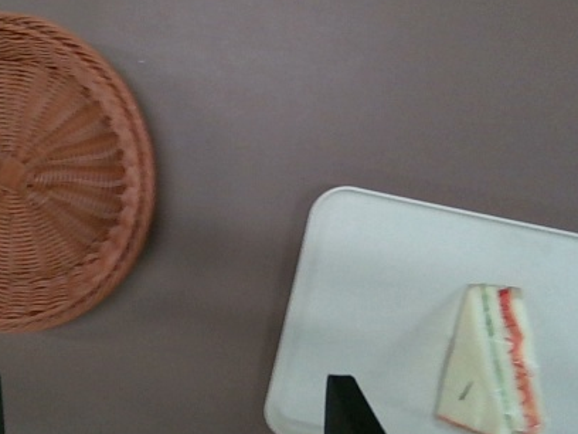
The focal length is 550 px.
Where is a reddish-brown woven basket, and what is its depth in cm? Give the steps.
Location: (2, 165)
Opposite edges: (2, 13), (2, 331)
Apparent span = 331 - 13 = 318 px
Actual span ≈ 28.9 cm
Depth = focal length * actual span / apparent span = 550 * 28.9 / 318 = 50.0 cm
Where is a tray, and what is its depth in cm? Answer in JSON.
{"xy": [386, 268], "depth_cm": 53.4}
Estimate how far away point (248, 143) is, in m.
0.53
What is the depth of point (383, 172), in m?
0.52
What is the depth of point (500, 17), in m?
0.50
